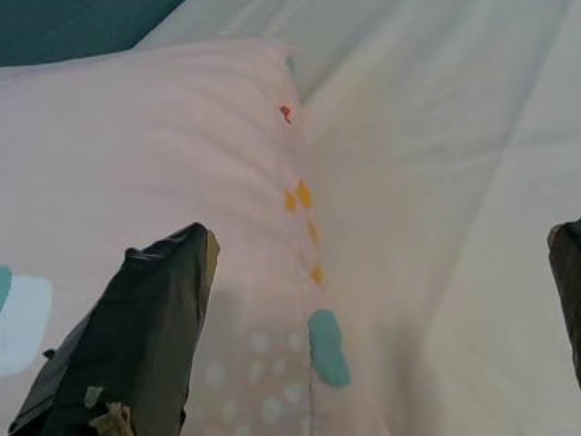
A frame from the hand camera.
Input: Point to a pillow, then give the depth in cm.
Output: (53, 215), 22.5 cm
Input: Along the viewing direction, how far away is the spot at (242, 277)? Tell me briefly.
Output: Looks like 21.5 cm.
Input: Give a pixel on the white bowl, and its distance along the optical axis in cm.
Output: I'd need a view that shows the white bowl, and this one doesn't.
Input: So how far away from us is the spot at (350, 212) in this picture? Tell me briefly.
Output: Roughly 36.3 cm from the viewpoint.
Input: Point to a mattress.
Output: (511, 20)
